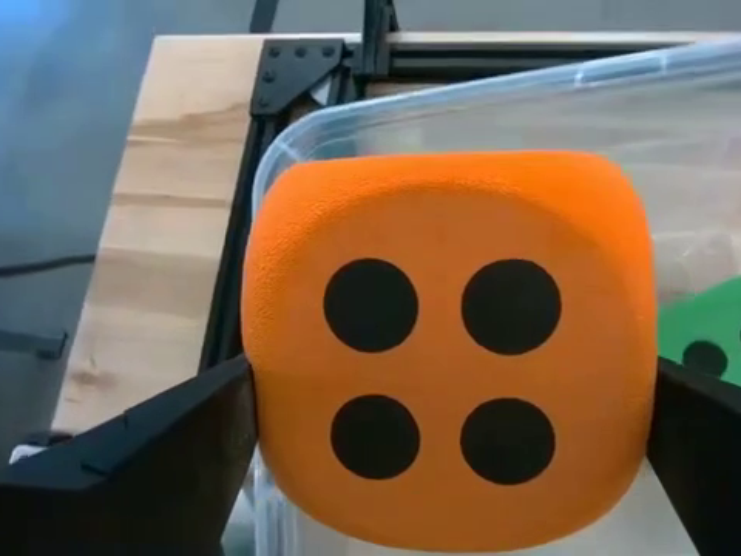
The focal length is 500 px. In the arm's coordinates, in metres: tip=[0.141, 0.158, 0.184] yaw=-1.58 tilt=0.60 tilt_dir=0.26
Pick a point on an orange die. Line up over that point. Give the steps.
Orange die: pixel (448, 348)
Spot straight below the gripper: (448, 369)
Error right in the image: about 0.002 m
Error up in the image: about 0.003 m
Image right, in the arm's axes = (cos(yaw), sin(yaw)) = (cos(-1.58), sin(-1.58)) = (-0.009, -1.000)
Image up, in the arm's axes = (-sin(yaw), cos(yaw)) = (1.000, -0.009)
Move = error right * image right + error up * image up = 0.002 * (-0.009, -1.000) + 0.003 * (1.000, -0.009) = (0.003, -0.002) m
Target = tip + move = (0.141, 0.158) + (0.003, -0.002) = (0.144, 0.156) m
Distance to move = sqrt(0.003^2 + (-0.002)^2) = 0.004 m
Lined up before the move (within 0.02 m)? 0.004 < 0.02, so yes
